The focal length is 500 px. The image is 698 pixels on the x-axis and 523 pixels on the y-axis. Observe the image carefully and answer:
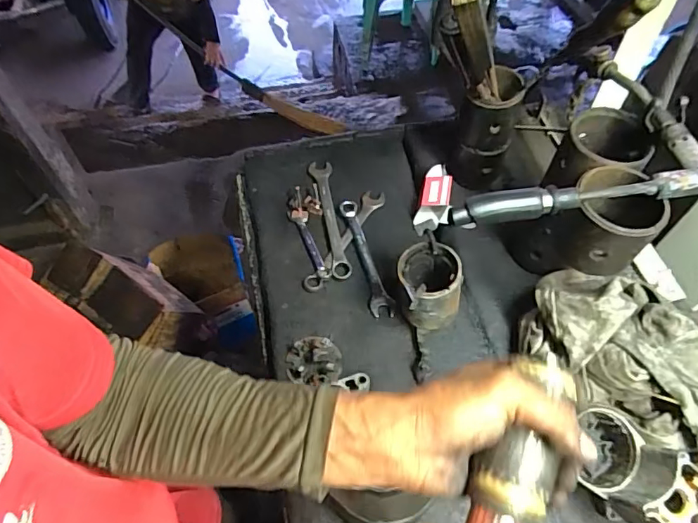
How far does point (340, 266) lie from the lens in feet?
2.376

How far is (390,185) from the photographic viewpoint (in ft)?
2.749

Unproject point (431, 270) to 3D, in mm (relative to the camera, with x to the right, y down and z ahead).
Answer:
(105, 12, 631)

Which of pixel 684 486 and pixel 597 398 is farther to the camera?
pixel 597 398

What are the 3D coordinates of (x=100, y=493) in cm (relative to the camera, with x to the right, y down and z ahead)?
(-16.6, 15.5, 33.2)

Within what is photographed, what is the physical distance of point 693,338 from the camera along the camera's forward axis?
48.8 cm

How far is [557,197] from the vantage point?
0.478 m

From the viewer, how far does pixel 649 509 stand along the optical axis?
1.465 ft

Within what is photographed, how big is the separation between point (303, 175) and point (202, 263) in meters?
1.017

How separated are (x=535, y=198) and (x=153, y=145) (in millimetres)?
2393

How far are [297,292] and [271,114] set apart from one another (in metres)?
2.172

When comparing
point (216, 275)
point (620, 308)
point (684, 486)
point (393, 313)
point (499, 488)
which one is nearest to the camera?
point (499, 488)

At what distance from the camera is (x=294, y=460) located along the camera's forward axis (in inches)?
12.49

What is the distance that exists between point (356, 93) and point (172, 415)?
2.589 metres

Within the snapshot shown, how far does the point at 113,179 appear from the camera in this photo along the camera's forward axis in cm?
197.9

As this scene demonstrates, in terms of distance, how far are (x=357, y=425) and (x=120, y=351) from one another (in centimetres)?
17.9

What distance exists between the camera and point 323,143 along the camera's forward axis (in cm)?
87.2

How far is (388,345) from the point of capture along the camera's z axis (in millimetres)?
664

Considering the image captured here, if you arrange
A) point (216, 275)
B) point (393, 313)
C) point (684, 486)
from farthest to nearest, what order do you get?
1. point (216, 275)
2. point (393, 313)
3. point (684, 486)

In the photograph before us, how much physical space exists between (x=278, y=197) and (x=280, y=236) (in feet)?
0.258

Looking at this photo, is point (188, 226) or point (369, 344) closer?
point (369, 344)

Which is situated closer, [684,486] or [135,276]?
[684,486]

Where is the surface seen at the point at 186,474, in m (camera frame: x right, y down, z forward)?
(-0.111, 0.145, 0.337)
